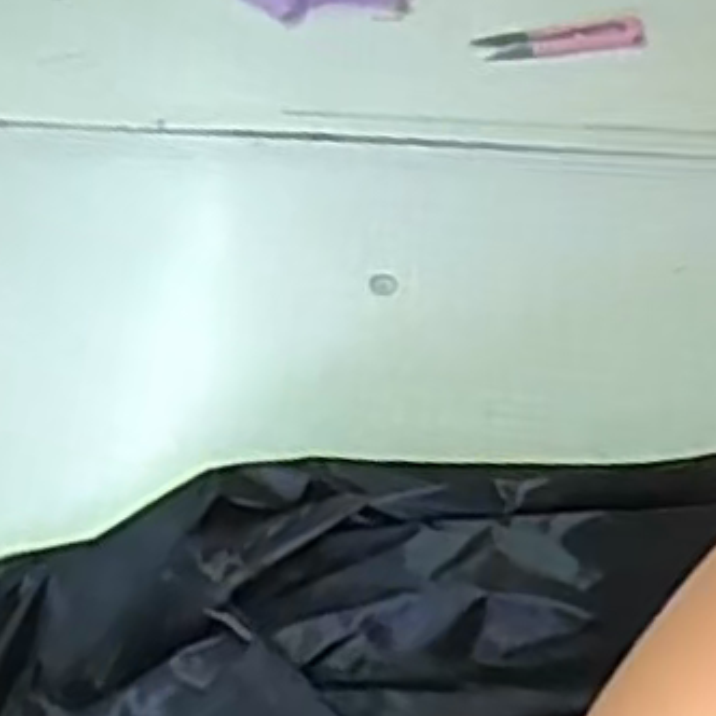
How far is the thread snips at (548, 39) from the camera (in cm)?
78.6
